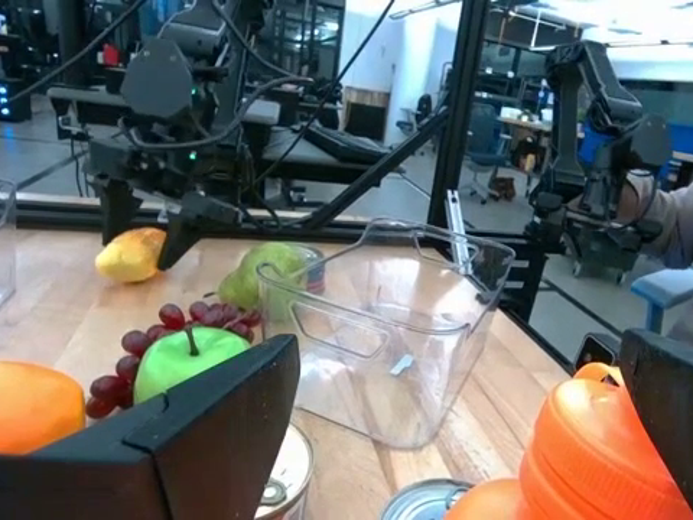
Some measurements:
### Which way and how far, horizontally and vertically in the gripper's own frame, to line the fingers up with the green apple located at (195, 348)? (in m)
Shift 0.15m to the left and 0.09m down.

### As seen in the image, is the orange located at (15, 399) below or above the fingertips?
The orange located at (15, 399) appears below the fingertips in the image.

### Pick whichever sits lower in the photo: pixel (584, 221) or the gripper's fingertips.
In the photo, the gripper's fingertips appear lower than pixel (584, 221).

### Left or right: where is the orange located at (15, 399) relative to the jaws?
The answer is left.

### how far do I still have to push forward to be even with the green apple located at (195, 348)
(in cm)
About 16cm, forward only.

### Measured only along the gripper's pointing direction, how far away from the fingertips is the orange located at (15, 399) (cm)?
Roughly 10cm.

